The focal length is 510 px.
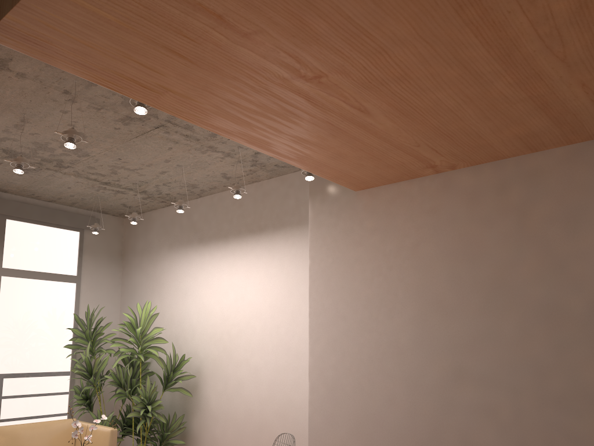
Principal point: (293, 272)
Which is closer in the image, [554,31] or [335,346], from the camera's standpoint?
[554,31]

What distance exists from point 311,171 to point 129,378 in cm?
343

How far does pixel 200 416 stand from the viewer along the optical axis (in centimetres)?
586

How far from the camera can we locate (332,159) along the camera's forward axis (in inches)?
128

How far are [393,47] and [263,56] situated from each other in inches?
20.5

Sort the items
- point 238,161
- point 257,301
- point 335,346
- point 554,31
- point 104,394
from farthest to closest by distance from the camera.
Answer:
point 104,394 > point 257,301 > point 238,161 > point 335,346 > point 554,31

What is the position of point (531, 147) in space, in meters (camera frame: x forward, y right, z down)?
(3.02, 1.40, -0.74)

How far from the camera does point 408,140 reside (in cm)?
293

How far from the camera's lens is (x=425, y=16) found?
1.82 metres

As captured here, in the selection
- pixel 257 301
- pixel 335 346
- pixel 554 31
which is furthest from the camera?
pixel 257 301

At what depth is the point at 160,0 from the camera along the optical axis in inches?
68.8

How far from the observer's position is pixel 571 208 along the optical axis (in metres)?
2.93

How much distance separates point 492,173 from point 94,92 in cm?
279

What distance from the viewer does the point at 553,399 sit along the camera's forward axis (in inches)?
114

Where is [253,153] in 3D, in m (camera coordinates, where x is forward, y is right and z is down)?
(4.80, -0.37, -1.12)

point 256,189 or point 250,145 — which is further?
point 256,189

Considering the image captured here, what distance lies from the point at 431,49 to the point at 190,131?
2711mm

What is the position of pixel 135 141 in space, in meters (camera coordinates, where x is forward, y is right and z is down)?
(4.56, -1.40, -1.16)

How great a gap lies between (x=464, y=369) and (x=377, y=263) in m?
0.96

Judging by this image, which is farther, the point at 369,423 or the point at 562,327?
the point at 369,423

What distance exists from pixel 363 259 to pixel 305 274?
4.37ft

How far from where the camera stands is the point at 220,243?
19.6 feet

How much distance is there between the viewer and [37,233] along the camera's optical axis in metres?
6.41
